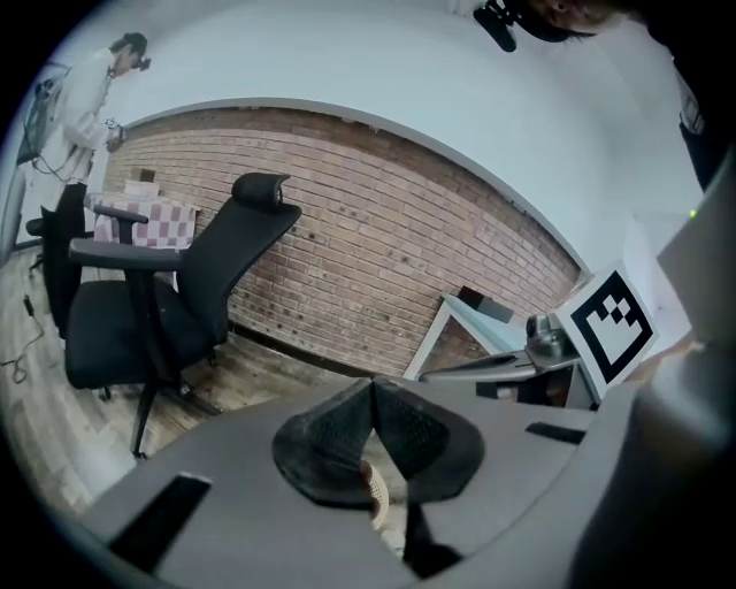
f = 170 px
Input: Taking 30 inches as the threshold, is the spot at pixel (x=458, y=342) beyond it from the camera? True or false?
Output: True
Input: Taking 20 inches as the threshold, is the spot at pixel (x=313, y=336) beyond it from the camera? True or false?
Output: True
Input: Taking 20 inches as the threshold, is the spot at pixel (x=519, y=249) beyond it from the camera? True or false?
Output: True
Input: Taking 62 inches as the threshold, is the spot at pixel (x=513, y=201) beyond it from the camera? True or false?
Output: False
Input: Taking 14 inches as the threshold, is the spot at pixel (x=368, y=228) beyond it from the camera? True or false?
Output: True
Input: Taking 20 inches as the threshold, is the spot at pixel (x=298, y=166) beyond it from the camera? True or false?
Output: True
